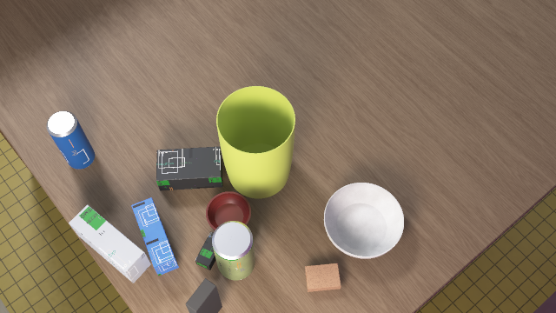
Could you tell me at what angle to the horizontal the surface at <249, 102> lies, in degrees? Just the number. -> 90
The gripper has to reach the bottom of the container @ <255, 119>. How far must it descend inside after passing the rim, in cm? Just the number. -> 19
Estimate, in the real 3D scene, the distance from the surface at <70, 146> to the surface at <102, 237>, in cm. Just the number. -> 18
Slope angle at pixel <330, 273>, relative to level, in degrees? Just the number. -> 0
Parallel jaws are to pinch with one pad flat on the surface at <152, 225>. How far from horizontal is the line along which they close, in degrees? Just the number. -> 90
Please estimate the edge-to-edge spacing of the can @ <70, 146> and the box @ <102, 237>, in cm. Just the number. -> 11
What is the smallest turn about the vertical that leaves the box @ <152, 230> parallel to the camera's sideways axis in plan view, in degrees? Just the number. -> 66
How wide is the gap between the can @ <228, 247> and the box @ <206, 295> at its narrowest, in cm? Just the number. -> 4
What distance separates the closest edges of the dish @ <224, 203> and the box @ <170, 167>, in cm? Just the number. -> 2
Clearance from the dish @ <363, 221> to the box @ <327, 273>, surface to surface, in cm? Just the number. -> 2
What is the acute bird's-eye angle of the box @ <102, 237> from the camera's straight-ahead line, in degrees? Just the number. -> 51
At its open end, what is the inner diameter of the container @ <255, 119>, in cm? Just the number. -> 13
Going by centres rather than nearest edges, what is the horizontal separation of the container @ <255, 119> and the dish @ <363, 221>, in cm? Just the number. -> 22
